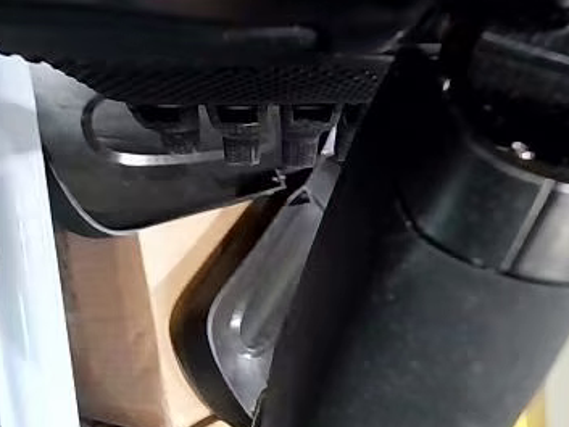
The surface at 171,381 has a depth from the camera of 338 millimeters.
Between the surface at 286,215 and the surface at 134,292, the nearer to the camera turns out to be the surface at 134,292.
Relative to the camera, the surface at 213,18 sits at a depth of 60 millimeters.
